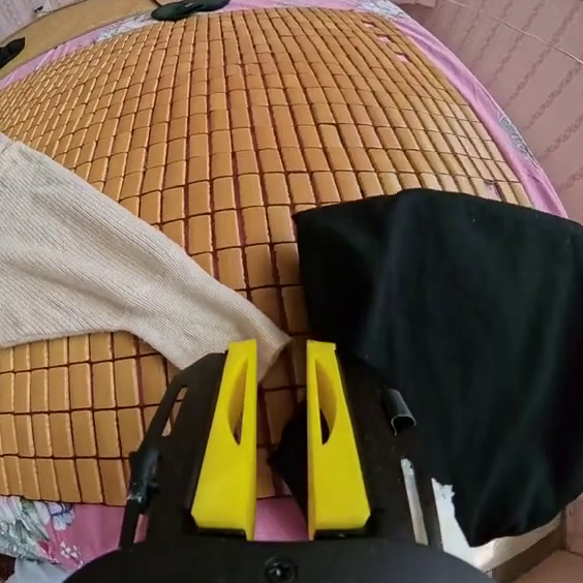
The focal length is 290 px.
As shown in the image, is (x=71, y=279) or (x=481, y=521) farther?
(x=71, y=279)

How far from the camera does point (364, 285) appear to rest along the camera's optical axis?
160 millimetres

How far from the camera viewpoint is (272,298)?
0.689 feet

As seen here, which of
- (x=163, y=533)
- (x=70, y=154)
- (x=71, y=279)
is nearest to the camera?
(x=163, y=533)

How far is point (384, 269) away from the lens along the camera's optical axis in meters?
0.16

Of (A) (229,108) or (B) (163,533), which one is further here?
(A) (229,108)

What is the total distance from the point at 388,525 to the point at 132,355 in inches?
7.91

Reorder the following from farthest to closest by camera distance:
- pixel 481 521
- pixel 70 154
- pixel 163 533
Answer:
pixel 70 154 → pixel 481 521 → pixel 163 533

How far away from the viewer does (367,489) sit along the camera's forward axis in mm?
56

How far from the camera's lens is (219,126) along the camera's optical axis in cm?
27.9

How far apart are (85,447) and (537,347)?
0.34 metres

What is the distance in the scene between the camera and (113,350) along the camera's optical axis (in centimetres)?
19.2

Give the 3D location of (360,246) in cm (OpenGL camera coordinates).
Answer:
(4.1, 2.8, -17.1)

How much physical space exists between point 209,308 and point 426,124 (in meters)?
0.33

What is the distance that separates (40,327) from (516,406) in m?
0.36

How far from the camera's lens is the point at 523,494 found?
0.12m

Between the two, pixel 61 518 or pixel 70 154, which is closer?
pixel 61 518

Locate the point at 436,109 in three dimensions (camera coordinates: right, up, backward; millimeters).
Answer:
(191, 251, -324)

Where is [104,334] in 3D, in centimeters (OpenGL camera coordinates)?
(-14.5, -2.8, -19.5)

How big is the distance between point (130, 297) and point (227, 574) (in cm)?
19.1

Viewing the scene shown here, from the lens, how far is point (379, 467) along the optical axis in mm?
62

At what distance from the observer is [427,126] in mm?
306

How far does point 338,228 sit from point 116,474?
235mm
